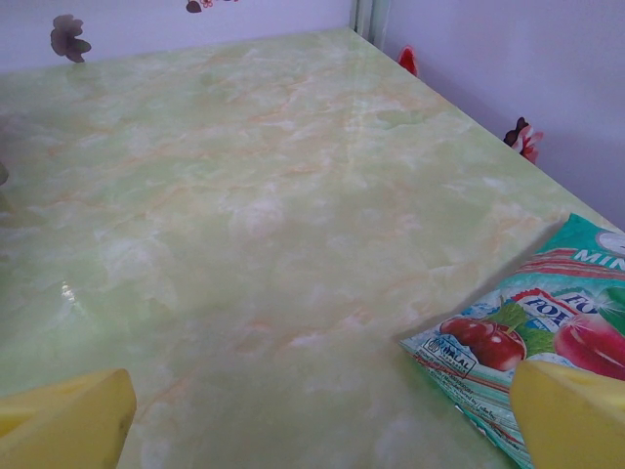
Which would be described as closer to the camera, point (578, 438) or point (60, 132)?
point (578, 438)

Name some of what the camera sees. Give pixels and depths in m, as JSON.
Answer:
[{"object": "green candy packet", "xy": [528, 332], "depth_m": 0.148}]

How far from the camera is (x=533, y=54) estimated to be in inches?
11.35

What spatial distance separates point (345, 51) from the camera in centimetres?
40.8

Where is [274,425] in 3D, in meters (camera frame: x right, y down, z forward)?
(-0.016, 0.076, 0.150)

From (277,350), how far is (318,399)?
0.093 feet

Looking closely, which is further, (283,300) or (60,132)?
(60,132)

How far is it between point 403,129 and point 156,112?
0.202 metres

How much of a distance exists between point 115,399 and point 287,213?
158 mm

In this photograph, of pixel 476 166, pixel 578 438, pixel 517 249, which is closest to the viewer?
pixel 578 438

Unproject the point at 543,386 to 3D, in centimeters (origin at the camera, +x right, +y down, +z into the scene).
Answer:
(4.9, 3.3, 8.1)

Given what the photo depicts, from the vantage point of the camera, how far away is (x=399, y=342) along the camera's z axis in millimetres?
174

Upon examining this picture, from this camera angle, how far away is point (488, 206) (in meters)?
0.243

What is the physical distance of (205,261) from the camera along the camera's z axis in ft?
0.675

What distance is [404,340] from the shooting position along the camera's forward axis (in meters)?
0.172

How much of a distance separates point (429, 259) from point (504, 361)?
0.253 ft

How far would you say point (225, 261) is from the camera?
20.6cm

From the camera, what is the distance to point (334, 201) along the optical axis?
24.2 cm
